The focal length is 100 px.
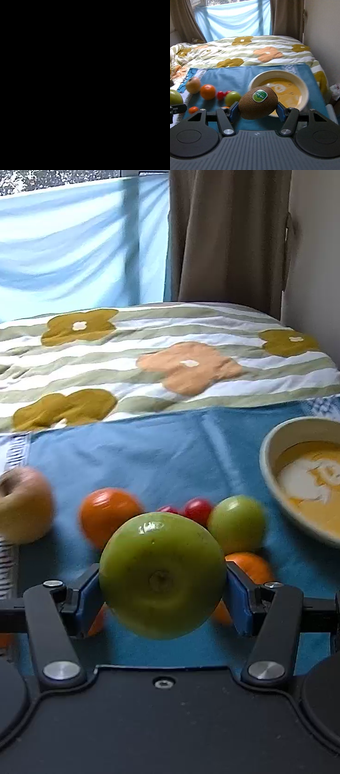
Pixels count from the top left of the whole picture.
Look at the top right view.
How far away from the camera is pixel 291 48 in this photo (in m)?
0.98

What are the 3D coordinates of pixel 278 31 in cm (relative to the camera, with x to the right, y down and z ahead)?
(36.4, -83.3, 133.2)

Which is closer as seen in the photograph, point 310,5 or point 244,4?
point 310,5

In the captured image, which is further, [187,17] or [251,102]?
[187,17]

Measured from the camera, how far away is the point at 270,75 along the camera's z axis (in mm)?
386

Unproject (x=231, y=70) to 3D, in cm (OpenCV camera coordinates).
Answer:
(-11.2, -6.7, 45.9)

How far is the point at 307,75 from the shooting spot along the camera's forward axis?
39.0cm

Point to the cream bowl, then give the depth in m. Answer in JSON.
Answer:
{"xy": [304, 87], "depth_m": 0.317}

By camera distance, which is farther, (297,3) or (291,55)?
(297,3)

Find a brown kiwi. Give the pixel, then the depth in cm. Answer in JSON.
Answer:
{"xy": [258, 102], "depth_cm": 12.2}

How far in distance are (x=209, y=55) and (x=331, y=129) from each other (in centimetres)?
118.0

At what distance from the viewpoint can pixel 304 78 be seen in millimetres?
381

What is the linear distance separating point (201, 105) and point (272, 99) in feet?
1.02

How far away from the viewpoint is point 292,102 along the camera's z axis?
307 mm

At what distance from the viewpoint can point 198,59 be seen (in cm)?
97.9

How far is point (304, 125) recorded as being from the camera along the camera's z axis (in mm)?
246

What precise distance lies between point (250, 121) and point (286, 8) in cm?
148.8

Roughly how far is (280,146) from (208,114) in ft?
0.24

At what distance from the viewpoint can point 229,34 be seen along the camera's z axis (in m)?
1.51
